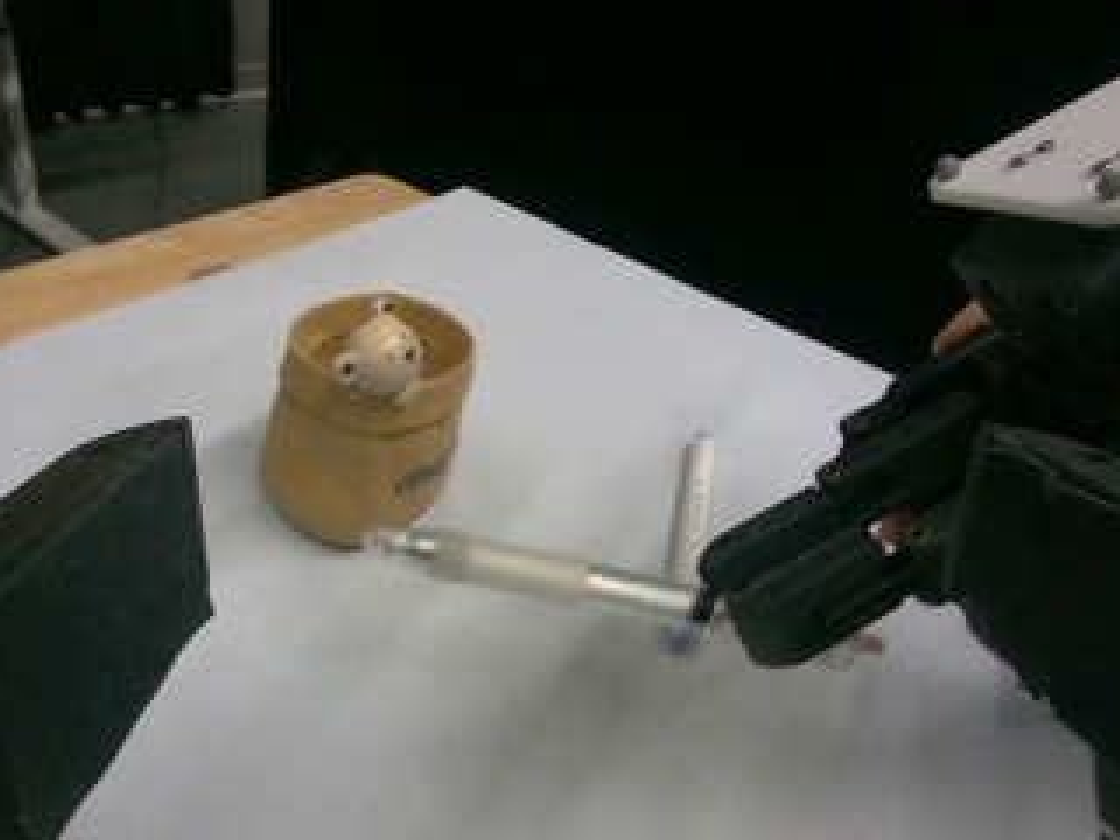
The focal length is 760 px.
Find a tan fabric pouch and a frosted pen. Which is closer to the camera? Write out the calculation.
Tan fabric pouch: pixel (358, 456), depth ≈ 28.4 cm
Frosted pen: pixel (460, 558), depth ≈ 17.8 cm
Compare the depths: 17.8 < 28.4
Closer to the camera: frosted pen
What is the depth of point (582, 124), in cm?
123.8
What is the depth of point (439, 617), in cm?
29.5
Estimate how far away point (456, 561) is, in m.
0.178
